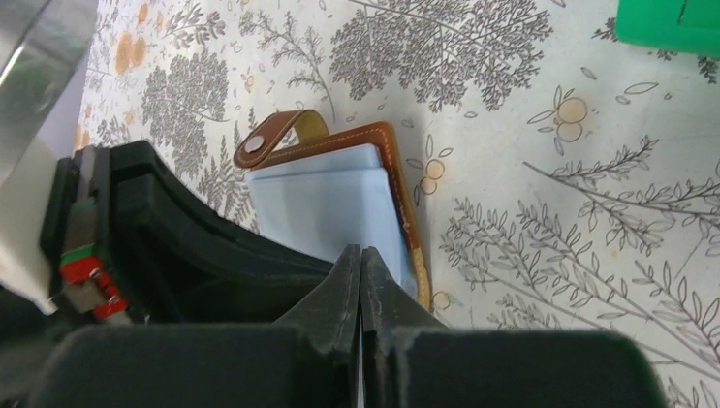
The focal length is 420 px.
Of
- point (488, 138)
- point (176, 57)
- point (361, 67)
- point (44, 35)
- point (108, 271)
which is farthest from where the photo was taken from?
point (176, 57)

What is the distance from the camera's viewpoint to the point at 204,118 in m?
0.33

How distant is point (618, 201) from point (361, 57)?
142mm

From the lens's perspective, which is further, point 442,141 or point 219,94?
point 219,94

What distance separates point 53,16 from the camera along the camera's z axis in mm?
83

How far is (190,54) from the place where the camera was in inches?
13.80

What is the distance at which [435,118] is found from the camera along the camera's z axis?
0.629ft

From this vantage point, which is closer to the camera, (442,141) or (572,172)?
(572,172)

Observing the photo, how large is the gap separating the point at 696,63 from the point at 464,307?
11.8 cm

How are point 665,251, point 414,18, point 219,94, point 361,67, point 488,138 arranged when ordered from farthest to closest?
point 219,94 → point 361,67 → point 414,18 → point 488,138 → point 665,251

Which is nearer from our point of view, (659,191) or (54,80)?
(54,80)

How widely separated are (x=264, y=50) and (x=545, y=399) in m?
0.29

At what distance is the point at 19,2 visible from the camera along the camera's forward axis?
0.261ft

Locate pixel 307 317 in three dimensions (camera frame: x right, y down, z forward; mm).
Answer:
(-10, 23, 83)

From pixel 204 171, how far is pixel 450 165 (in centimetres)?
21.2

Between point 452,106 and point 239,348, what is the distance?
0.17 meters

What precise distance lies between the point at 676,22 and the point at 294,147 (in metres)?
0.16

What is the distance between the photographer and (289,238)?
0.732 ft

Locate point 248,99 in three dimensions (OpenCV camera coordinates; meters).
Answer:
(-0.077, -0.072, 0.290)

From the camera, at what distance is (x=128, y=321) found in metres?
0.11

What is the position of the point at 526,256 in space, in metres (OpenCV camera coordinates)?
(0.065, 0.020, 0.162)

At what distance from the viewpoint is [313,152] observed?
0.665ft

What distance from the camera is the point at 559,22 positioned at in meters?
0.16
